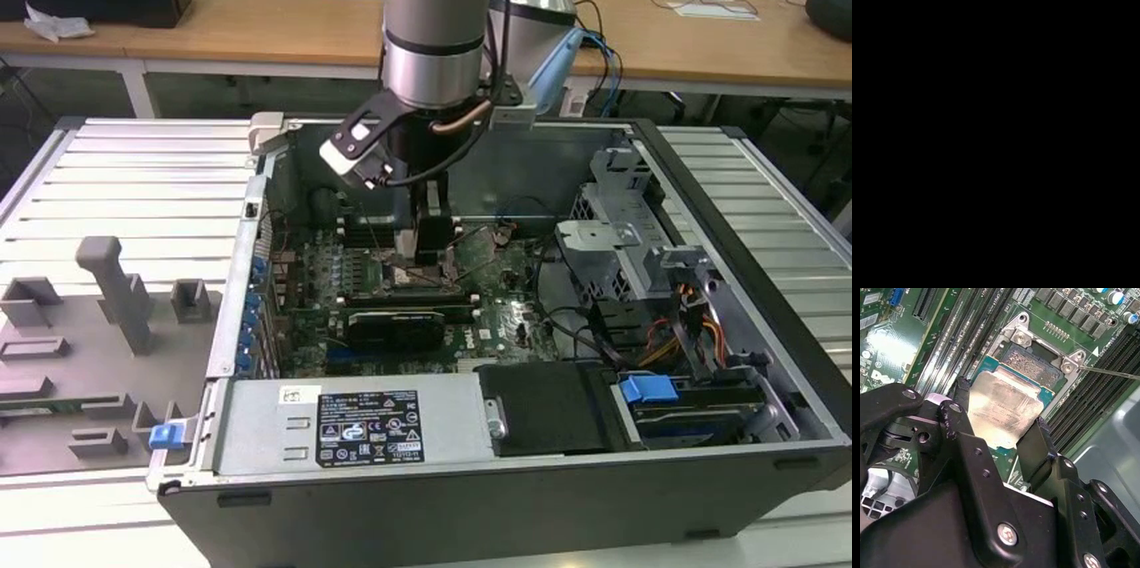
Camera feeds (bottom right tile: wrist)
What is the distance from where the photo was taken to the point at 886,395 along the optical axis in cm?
9.3

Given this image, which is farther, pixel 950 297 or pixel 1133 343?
pixel 1133 343

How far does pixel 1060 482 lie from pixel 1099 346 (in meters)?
0.14

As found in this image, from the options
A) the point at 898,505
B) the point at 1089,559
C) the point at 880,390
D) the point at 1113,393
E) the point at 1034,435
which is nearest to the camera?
the point at 1089,559

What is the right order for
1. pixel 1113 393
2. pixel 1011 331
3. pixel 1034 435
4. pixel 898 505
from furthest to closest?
1. pixel 898 505
2. pixel 1113 393
3. pixel 1011 331
4. pixel 1034 435

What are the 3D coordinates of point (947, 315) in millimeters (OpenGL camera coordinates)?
(-37, 79, -175)

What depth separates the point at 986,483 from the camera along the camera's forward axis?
74 millimetres

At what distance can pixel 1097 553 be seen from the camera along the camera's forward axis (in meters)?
0.07

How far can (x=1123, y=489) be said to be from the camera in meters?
0.20

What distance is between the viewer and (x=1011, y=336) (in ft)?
0.63

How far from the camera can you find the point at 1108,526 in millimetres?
103

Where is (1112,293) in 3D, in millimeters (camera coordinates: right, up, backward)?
(78, 94, -181)

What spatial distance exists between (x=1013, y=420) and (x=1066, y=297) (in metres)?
0.10

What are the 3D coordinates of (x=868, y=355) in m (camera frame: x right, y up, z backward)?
(-0.104, 0.057, -0.192)

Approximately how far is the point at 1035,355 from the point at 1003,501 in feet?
0.50

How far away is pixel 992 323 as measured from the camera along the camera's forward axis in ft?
0.61

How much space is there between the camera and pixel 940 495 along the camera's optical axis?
7.0 cm

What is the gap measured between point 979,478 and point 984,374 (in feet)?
0.24

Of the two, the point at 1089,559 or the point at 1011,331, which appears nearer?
the point at 1089,559

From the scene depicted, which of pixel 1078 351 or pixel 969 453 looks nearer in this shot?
pixel 969 453

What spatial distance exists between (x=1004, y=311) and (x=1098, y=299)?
0.224 ft

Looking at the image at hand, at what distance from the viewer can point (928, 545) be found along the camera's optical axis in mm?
56

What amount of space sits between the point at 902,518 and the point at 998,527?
0.02 meters
